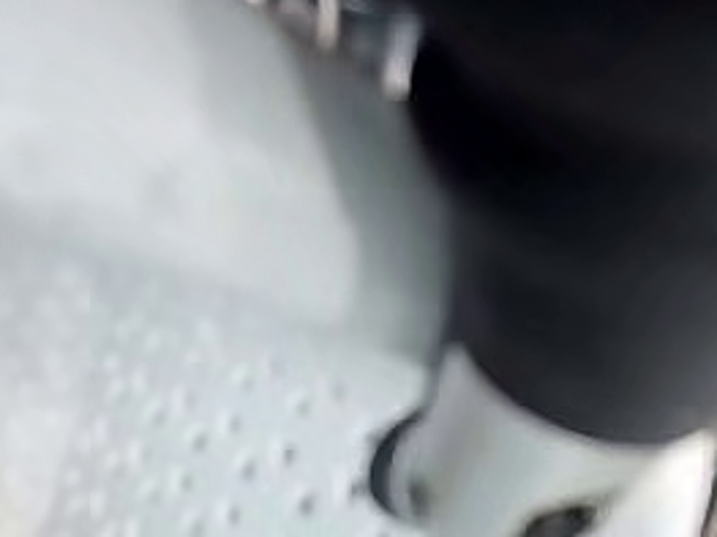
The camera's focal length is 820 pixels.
measured depth of the spot at pixel <587, 391>: 72 mm.
the spot at pixel <568, 459> → the spot at pixel <584, 372> length: 15 mm.
spatial distance the spot at pixel <437, 418> to the spot at pixel <647, 290>: 32 mm.
the spot at pixel <568, 459> observed depth: 80 mm.
straight-line distance the spot at pixel <314, 189> to the spot at pixel <587, 391>: 29 mm.
the spot at pixel <314, 189> depth from viewpoint: 70 mm.
